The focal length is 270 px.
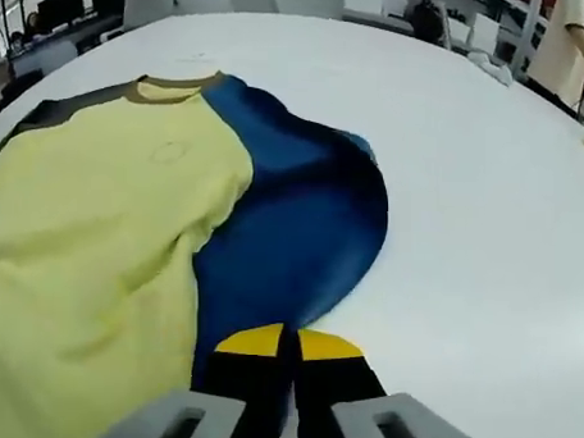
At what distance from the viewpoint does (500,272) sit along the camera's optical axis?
155 millimetres

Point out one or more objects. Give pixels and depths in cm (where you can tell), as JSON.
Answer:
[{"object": "beige shirt", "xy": [567, 19]}, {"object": "blue sleeve", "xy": [293, 217], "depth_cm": 15.7}]

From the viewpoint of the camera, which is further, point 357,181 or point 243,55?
point 243,55

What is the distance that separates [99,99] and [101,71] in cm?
18.9

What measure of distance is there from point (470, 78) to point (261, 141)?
0.612 m

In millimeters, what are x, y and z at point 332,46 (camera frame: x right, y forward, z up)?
(85, 463, 347)

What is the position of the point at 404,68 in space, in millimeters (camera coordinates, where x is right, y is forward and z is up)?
(216, 424, 283)

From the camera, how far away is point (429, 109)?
311 mm

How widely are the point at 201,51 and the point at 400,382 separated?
531 millimetres

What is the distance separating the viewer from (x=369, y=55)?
449 millimetres

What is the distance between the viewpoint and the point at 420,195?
19.8 centimetres

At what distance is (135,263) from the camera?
0.130 metres

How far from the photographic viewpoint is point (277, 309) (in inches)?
4.71

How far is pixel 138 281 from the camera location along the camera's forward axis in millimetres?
126

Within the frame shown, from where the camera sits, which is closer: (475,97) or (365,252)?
(365,252)

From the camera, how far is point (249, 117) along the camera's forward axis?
0.236 meters

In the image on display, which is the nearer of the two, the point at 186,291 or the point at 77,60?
the point at 186,291

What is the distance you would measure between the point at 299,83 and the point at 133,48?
47.0 cm
